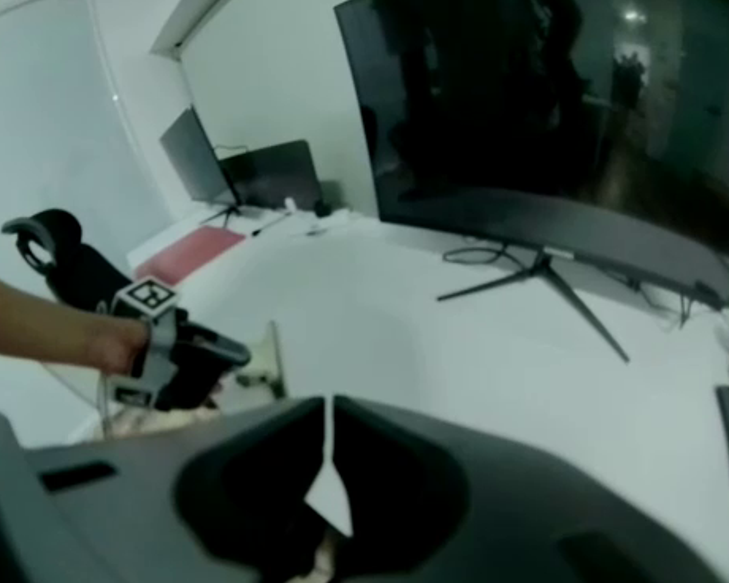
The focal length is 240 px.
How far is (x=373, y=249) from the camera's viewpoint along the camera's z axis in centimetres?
56.3

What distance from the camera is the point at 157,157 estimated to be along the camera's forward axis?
3.068 feet

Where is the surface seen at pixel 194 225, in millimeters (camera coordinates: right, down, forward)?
(-836, -326, 974)

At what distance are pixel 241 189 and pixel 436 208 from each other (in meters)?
0.93

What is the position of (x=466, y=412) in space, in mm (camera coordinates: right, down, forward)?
(129, 149, 274)

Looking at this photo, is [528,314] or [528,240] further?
[528,314]

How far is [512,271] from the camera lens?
0.44 metres

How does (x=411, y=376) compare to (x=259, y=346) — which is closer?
(x=411, y=376)

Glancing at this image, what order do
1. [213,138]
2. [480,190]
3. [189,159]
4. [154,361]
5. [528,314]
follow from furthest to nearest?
[213,138] > [189,159] > [528,314] > [480,190] > [154,361]

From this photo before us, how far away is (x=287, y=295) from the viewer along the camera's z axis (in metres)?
0.48

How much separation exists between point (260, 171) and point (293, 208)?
0.663 feet

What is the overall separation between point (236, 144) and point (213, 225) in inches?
19.53

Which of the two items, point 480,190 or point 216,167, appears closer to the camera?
point 480,190

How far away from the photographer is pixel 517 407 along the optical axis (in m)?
0.27

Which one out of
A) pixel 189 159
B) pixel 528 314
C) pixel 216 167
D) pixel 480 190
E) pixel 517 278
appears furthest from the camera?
pixel 189 159

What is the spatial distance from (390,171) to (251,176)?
735 millimetres

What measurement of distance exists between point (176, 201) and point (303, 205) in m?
0.99

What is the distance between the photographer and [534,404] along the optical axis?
0.863 ft

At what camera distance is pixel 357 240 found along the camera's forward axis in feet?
2.00

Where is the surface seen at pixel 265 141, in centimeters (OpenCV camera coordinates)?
(-43.5, -68.6, 91.0)

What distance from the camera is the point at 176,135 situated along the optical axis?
624 millimetres

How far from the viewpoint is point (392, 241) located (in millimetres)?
579

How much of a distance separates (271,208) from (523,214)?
887mm
